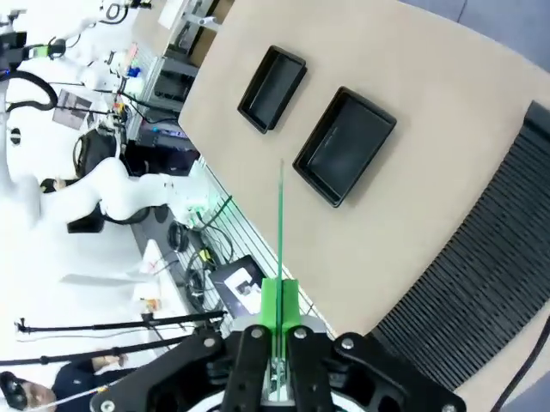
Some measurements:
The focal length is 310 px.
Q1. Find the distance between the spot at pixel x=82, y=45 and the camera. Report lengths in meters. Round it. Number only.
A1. 2.04

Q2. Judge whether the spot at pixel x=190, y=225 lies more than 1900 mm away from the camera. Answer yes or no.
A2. No

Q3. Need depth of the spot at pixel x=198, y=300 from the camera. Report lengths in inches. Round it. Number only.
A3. 46

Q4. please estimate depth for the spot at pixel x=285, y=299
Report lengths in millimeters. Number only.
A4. 130

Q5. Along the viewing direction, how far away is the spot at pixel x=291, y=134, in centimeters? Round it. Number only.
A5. 66

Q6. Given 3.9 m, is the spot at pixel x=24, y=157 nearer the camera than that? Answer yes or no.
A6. Yes

